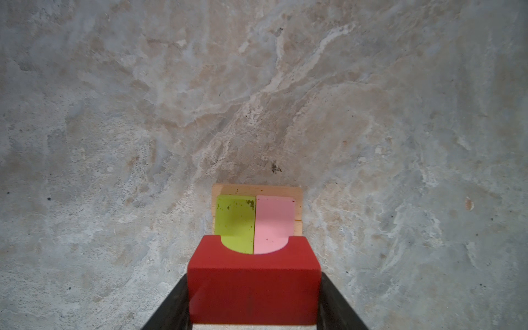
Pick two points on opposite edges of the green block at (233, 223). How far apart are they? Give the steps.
Real size ≈ 2.9 cm
Edge pixels: (215, 223), (254, 225)
Size in pixels = √((254 - 215)² + (225 - 223)²) = 39 px
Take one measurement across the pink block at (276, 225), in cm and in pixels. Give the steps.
Real size ≈ 2.9 cm
Edge pixels: (254, 224), (293, 226)
Size in pixels = √((293 - 254)² + (226 - 224)²) = 39 px
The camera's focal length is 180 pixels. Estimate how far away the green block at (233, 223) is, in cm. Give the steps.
Distance = focal length · real size / size in pixels = 180 · 2.9 / 39 = 13.4 cm
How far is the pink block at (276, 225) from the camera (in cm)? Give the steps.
Distance = focal length · real size / size in pixels = 180 · 2.9 / 39 = 13.4 cm
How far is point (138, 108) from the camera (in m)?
0.17
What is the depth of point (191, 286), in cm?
8.2
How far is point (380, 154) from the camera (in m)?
0.16
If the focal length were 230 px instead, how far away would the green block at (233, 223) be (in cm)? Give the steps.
Distance = focal length · real size / size in pixels = 230 · 2.9 / 39 = 17.1 cm
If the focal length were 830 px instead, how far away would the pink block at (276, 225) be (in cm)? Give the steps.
Distance = focal length · real size / size in pixels = 830 · 2.9 / 39 = 61.7 cm
